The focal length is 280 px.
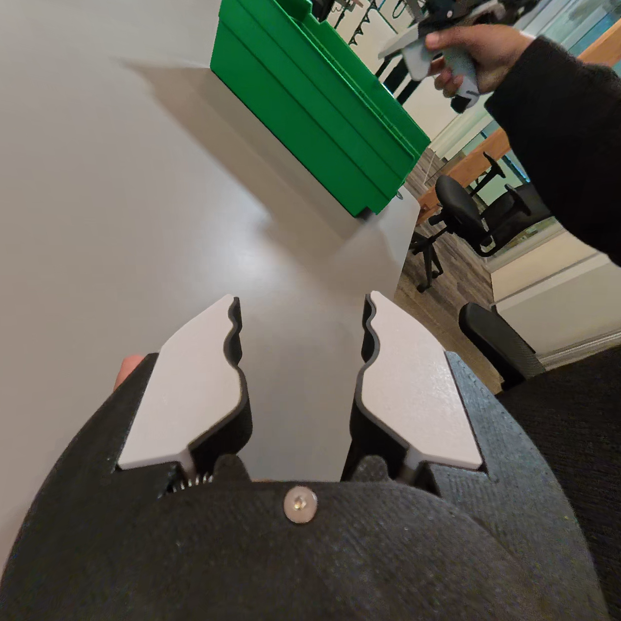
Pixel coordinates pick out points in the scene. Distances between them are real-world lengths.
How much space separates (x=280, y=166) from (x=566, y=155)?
36.6cm

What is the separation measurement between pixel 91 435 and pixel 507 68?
56.4 cm

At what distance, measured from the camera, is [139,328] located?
15.2 cm

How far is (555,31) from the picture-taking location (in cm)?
449.6

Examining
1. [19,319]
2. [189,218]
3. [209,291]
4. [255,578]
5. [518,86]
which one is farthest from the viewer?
[518,86]

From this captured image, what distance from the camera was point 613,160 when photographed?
1.118ft

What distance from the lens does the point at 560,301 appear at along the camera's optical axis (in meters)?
2.53

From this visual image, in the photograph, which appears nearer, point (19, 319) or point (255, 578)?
point (255, 578)

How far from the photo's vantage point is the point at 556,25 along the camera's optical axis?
4.49 metres

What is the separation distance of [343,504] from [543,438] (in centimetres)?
27.0

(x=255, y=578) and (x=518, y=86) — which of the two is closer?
(x=255, y=578)

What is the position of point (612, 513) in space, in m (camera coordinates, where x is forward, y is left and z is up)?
(0.176, -0.189, -0.127)

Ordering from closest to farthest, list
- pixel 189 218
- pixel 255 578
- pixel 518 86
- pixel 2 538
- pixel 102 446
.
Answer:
pixel 255 578 → pixel 102 446 → pixel 2 538 → pixel 189 218 → pixel 518 86

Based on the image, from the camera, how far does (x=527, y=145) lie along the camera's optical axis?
394 mm

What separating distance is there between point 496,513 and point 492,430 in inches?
0.75

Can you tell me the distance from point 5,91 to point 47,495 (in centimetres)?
25.7

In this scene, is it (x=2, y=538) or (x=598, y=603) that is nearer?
(x=598, y=603)

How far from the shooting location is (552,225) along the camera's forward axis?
324.1 centimetres

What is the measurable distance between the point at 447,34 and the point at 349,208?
0.821 ft

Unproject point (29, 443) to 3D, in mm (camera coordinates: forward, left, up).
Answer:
(107, 112, -53)

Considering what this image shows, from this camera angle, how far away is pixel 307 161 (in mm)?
372

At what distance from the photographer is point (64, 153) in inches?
7.03

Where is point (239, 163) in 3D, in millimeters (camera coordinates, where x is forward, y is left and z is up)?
(292, 75, 153)
